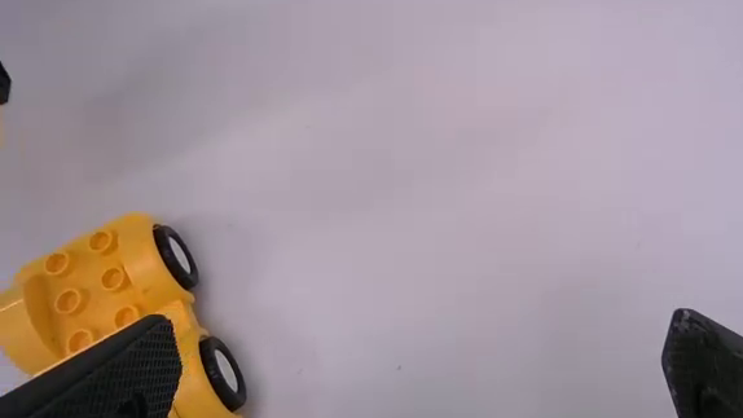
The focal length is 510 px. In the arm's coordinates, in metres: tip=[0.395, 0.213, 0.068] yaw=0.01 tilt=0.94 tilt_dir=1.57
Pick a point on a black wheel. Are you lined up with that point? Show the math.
Black wheel: at (223, 369)
Where the gripper would land if lowered straight down: (417, 380)
Gap right in the picture ≈ -0.068 m
Gap up in the picture ≈ 0.003 m
Picture right, in the arm's axes = (cos(yaw), sin(yaw)) = (cos(0.01), sin(0.01)) = (1.000, 0.010)
Picture up, in the arm's axes = (-sin(yaw), cos(yaw)) = (-0.010, 1.000)
Move = gap right · picture right + gap up · picture up = -0.068 · (1.000, 0.010) + 0.003 · (-0.010, 1.000) = (-0.068, 0.002) m
Target = tip + move = (0.395, 0.213) + (-0.068, 0.002) = (0.327, 0.215) m
Length of the move = √((-0.068)² + 0.002²) = 0.068 m
Lined up (within 0.02 m)? 0.068 ≥ 0.02, so no
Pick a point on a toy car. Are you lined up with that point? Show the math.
Toy car: at (127, 271)
Where the gripper would land if lowered straight down: (417, 380)
Gap right in the picture ≈ -0.101 m
Gap up in the picture ≈ 0.034 m
Picture right, in the arm's axes = (cos(yaw), sin(yaw)) = (cos(0.01), sin(0.01)) = (1.000, 0.010)
Picture up, in the arm's axes = (-sin(yaw), cos(yaw)) = (-0.010, 1.000)
Move = gap right · picture right + gap up · picture up = -0.101 · (1.000, 0.010) + 0.034 · (-0.010, 1.000) = (-0.101, 0.033) m
Target = tip + move = (0.395, 0.213) + (-0.101, 0.033) = (0.294, 0.246) m
Length of the move = √((-0.101)² + 0.033²) = 0.106 m
Lined up (within 0.02 m)? 0.106 ≥ 0.02, so no
